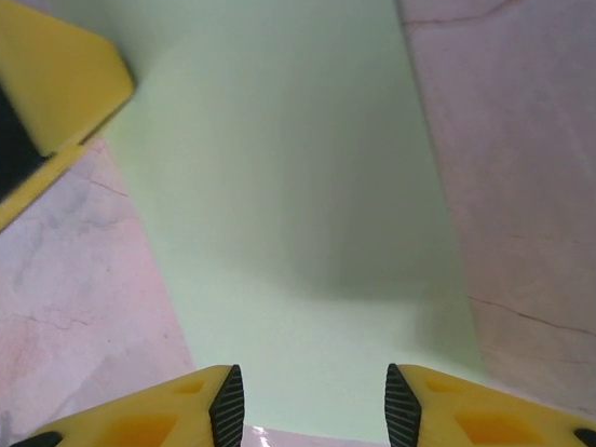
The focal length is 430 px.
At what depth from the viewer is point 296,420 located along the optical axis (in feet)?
0.446

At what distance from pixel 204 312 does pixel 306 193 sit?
6.3 centimetres

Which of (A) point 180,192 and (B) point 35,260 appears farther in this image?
(B) point 35,260

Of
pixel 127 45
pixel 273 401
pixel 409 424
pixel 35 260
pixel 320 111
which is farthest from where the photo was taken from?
pixel 35 260

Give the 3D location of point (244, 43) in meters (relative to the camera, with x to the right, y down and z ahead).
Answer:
(-0.012, -0.041, 0.097)

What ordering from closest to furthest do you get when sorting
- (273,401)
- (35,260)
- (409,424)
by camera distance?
(409,424) → (273,401) → (35,260)

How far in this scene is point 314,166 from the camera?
0.323ft

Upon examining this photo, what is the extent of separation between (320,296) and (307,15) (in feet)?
0.219

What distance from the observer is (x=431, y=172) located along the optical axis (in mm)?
84

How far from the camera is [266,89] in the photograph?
0.321 feet

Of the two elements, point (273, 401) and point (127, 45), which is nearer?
point (127, 45)

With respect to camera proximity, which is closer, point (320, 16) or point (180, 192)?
point (320, 16)

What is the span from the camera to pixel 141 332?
167mm

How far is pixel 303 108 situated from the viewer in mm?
94

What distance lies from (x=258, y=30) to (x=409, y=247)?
2.29 inches

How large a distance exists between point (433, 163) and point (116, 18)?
93mm

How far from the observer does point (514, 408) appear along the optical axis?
6.8 centimetres

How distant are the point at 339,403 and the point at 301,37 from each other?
9.8 cm

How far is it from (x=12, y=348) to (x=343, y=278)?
9.53 inches

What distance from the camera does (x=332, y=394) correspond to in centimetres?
12.3

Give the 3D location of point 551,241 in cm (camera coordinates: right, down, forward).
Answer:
(4.7, 0.3, 7.7)

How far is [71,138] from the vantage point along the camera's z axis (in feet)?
0.306

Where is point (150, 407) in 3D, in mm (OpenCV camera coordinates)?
(-25, 31, 71)
